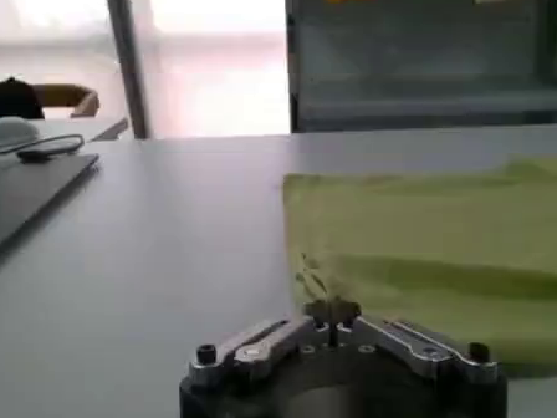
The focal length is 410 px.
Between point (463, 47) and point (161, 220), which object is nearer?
point (161, 220)

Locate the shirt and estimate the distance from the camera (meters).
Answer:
(502, 248), 0.325 meters

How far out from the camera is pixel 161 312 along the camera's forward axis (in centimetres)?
28.7

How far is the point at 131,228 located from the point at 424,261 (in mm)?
275

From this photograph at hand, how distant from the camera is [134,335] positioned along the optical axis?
268 millimetres

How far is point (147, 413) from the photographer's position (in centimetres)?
21.3

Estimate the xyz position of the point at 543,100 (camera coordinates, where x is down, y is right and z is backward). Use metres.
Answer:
(-0.325, 0.793, -1.168)

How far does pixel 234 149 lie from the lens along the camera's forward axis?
62.5 centimetres

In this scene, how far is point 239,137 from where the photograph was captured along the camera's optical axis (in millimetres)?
686

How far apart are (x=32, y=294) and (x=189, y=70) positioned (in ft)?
5.255

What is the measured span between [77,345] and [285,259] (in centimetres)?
15.8

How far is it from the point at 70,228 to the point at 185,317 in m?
0.203

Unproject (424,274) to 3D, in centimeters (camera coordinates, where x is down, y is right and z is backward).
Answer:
(4.7, 10.6, -29.0)

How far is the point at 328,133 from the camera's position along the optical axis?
2.223ft

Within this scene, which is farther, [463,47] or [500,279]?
[463,47]

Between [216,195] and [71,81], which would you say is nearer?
[216,195]

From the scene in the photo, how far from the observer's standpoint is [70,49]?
1.785m

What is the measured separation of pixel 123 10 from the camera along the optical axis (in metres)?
1.689
